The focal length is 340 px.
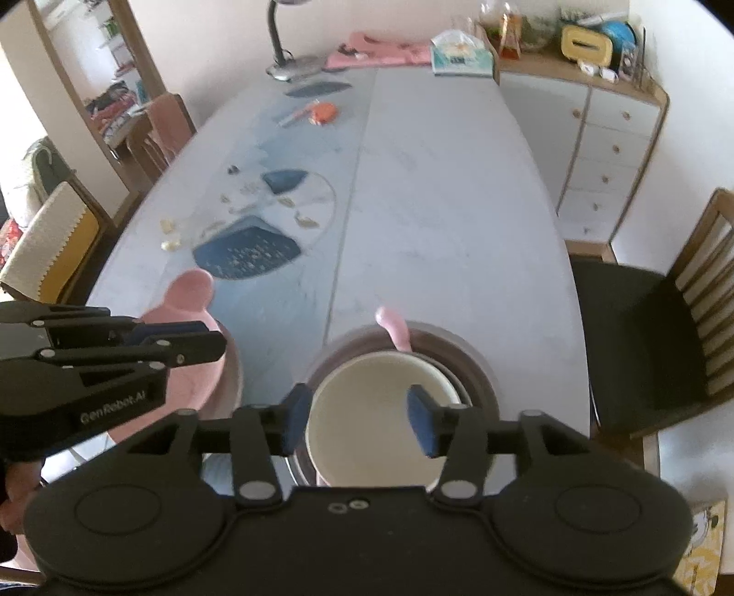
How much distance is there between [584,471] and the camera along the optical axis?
0.054 meters

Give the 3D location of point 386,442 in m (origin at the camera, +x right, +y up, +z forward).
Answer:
(0.019, -0.094, 0.234)

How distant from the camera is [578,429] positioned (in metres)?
0.278

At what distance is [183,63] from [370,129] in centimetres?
107.6

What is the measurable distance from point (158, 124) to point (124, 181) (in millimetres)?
1332

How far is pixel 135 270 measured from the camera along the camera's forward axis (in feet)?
1.648

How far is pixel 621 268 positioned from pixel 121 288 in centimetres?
111.8

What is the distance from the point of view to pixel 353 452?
0.757 feet

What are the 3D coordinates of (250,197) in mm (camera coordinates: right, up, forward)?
(-189, 197, 543)

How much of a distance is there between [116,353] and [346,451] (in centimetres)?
16.9

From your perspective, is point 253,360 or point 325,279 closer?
point 253,360

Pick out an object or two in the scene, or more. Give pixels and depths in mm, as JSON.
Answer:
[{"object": "dark brown plate", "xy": [477, 372], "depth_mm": 278}, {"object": "patterned blue mat", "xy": [257, 239], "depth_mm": 483}, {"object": "tissue box", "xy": [461, 57], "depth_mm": 667}, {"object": "desk lamp", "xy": [285, 64], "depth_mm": 877}, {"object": "cabinet", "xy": [601, 133], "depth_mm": 763}, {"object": "ear-shaped handle", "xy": [396, 331], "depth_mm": 273}]

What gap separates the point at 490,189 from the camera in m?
0.467

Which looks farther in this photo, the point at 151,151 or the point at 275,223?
the point at 151,151

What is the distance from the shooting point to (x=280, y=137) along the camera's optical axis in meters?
0.642

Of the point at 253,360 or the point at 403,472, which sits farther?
the point at 253,360

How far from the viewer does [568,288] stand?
36.1 cm

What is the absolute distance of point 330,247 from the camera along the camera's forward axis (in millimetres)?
450
